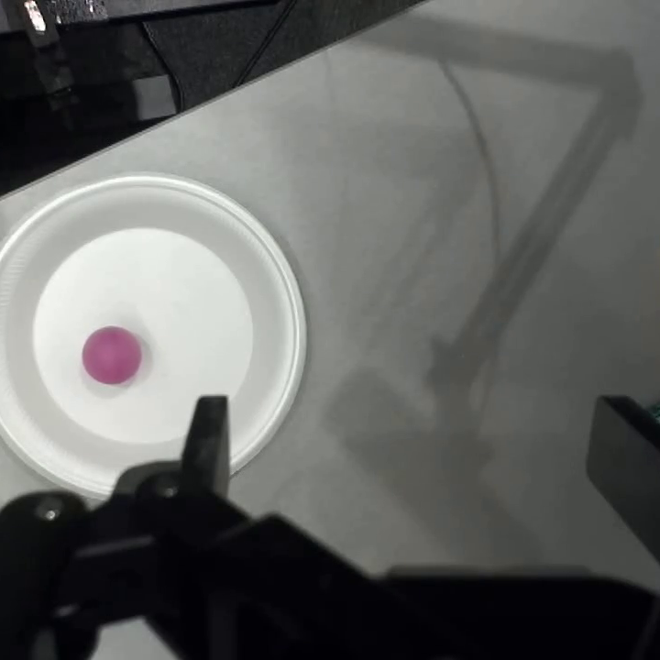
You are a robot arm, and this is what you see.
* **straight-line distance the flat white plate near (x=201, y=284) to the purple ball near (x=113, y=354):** 8.3 cm.
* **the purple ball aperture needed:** 3.9 cm.
